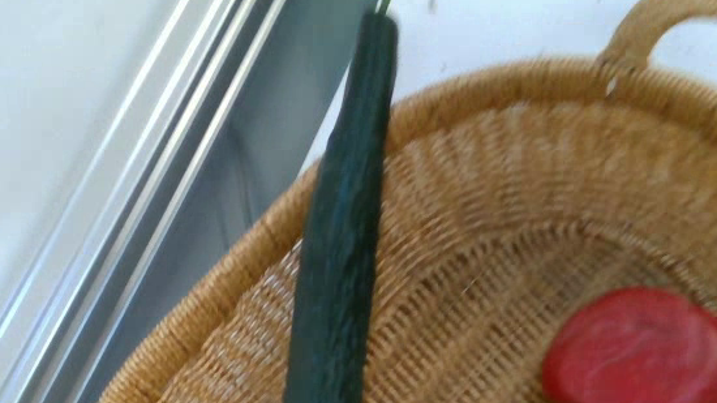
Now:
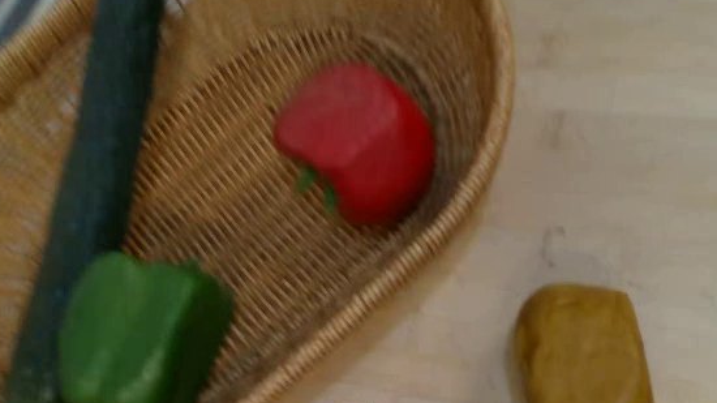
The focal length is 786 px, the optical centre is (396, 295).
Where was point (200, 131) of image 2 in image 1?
[409, 360]
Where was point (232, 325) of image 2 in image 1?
out of view
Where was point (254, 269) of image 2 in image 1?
out of view
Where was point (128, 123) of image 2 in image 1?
[350, 375]
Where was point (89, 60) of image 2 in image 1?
[299, 305]
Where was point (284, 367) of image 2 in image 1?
out of view
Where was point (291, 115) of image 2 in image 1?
[573, 360]
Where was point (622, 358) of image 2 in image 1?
out of view
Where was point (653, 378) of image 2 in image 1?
out of view
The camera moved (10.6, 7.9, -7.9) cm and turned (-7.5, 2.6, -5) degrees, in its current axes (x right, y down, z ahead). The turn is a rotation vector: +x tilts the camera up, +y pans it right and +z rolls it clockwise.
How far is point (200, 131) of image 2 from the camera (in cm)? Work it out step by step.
Same point in image 1: (409, 360)
Lens distortion: small
With the camera's turn undone = (409, 360) rotated by (7.5, -2.6, 5) degrees = (372, 256)
Shift in x = 372 - 200 = 172 px
Pixels from centre = 372 - 396 = -24 px
Depth = (focal length · move right - pixels from centre · move ahead) / shift = (786 · 10.6 - (-24) · (-7.9)) / 172 = (8331.6 - 189.6) / 172 = 8142 / 172 = 47.3 cm
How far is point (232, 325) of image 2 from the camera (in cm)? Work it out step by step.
Same point in image 1: out of view, so can't triangulate
Estimated depth ≈ 42.8 cm
